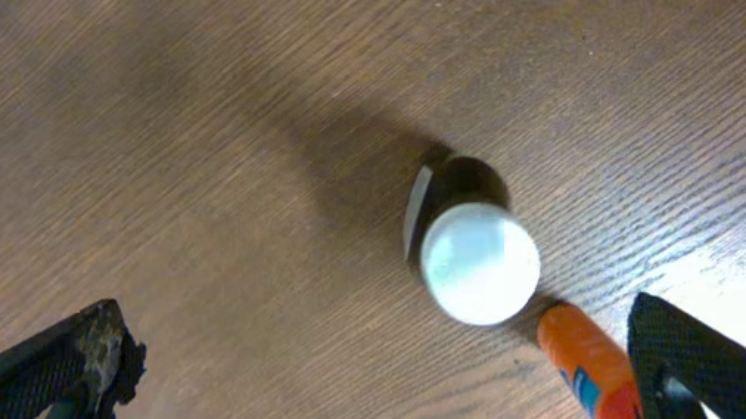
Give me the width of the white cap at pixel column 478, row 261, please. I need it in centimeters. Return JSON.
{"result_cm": 3.3}
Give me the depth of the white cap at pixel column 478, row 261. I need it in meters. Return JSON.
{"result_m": 0.128}
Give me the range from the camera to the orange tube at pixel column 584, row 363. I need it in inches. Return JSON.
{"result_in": 7.3}
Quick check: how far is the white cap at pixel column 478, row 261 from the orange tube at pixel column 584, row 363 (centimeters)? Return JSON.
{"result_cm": 9.6}
